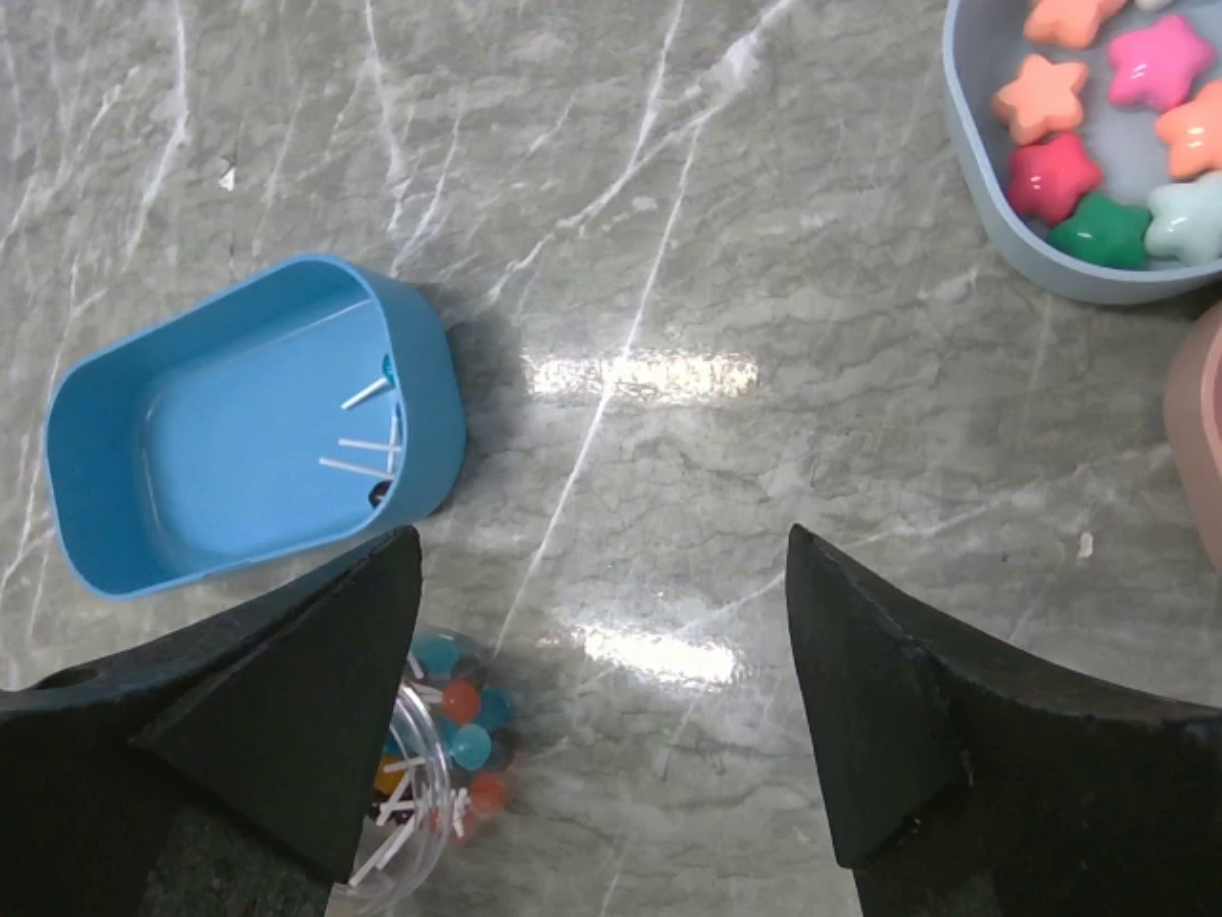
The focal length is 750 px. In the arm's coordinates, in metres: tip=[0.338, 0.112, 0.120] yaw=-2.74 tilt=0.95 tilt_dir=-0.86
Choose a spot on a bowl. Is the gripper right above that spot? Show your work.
Bowl: pixel (986, 46)
Going straight down, the gripper lands at: (742, 514)
Gap right in the image ≈ 0.074 m
Gap up in the image ≈ 0.131 m
Image right, in the arm's axes = (cos(yaw), sin(yaw)) = (cos(-2.74), sin(-2.74)) = (-0.920, -0.391)
Image up, in the arm's axes = (-sin(yaw), cos(yaw)) = (0.391, -0.920)
Move = gap right × image right + gap up × image up = 0.074 × (-0.920, -0.391) + 0.131 × (0.391, -0.920) = (-0.017, -0.149) m
Target = tip + move = (0.338, 0.112) + (-0.017, -0.149) = (0.321, -0.037) m
Length of the move = √((-0.017)² + (-0.149)²) = 0.150 m
Lined up (within 0.02 m)? 0.150 ≥ 0.02, so no
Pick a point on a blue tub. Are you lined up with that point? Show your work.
Blue tub: pixel (188, 434)
Going straight down, the gripper lands at: (742, 514)
Gap right in the image ≈ -0.254 m
Gap up in the image ≈ 0.029 m
Image right, in the arm's axes = (cos(yaw), sin(yaw)) = (cos(-2.74), sin(-2.74)) = (-0.920, -0.391)
Image up, in the arm's axes = (-sin(yaw), cos(yaw)) = (0.391, -0.920)
Move = gap right × image right + gap up × image up = -0.254 × (-0.920, -0.391) + 0.029 × (0.391, -0.920) = (0.245, 0.073) m
Target = tip + move = (0.338, 0.112) + (0.245, 0.073) = (0.583, 0.185) m
Length of the move = √(0.245² + 0.073²) = 0.256 m
Lined up (within 0.02 m)? 0.256 ≥ 0.02, so no
